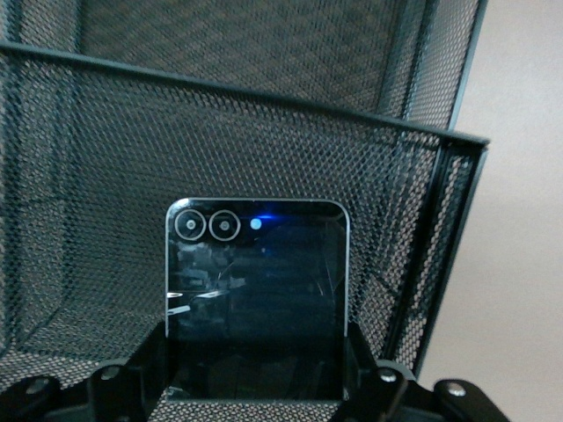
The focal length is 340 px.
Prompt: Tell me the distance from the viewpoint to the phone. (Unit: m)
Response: 0.140

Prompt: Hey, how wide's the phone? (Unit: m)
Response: 0.075

